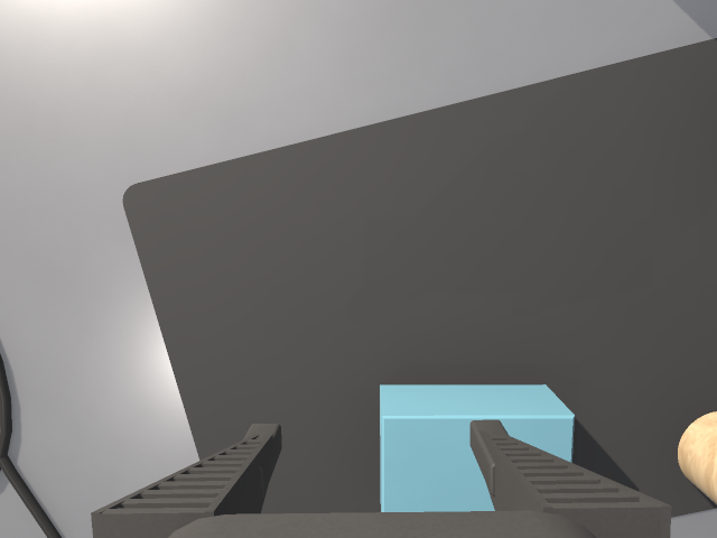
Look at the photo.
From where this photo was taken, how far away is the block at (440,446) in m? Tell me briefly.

0.212 m or so.

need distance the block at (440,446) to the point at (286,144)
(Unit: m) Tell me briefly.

Just about 0.147 m.

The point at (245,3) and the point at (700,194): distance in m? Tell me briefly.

About 0.219 m apart.

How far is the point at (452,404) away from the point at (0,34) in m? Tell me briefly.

~0.257 m

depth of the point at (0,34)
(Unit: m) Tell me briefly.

Estimated at 0.228 m.

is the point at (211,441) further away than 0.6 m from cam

no

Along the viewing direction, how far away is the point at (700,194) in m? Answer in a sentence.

The depth is 0.231 m.

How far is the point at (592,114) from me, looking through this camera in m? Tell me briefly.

Somewhere near 0.227 m.

